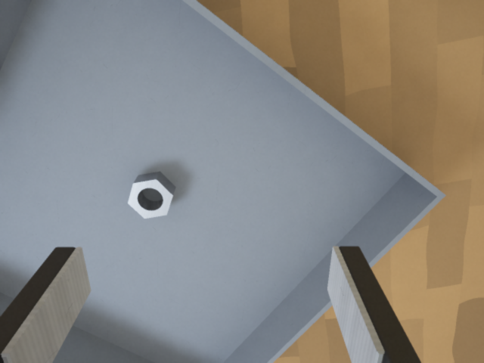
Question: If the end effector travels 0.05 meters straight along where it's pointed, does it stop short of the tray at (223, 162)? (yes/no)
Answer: yes

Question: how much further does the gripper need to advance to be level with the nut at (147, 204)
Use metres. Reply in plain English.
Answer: That'd be 0.112 meters.

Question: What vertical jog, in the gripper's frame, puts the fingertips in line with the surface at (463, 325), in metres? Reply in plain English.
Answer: Moving 0.158 meters down aligns it.

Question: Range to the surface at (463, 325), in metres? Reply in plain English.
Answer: I'd say 0.304 meters.

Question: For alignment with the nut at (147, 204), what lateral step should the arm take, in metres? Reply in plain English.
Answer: 0.050 meters left.

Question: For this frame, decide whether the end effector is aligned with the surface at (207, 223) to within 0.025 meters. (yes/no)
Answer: no

